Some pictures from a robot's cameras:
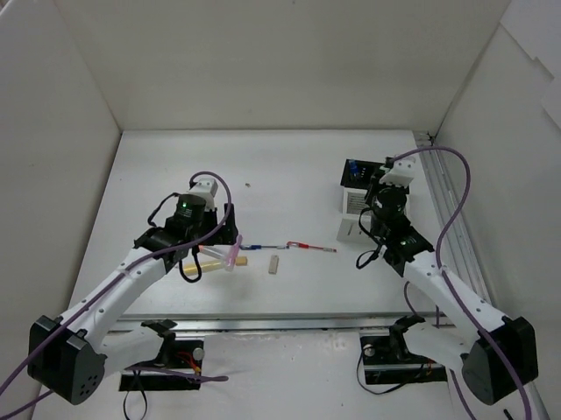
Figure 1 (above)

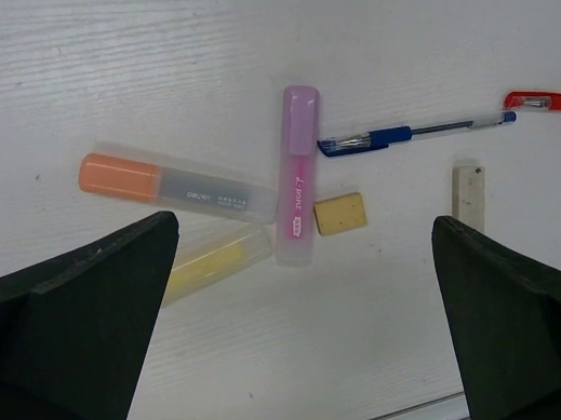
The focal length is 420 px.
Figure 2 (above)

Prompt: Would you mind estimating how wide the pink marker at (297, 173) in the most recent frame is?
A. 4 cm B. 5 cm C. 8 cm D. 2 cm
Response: D

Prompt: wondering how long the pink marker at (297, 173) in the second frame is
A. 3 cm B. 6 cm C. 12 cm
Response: C

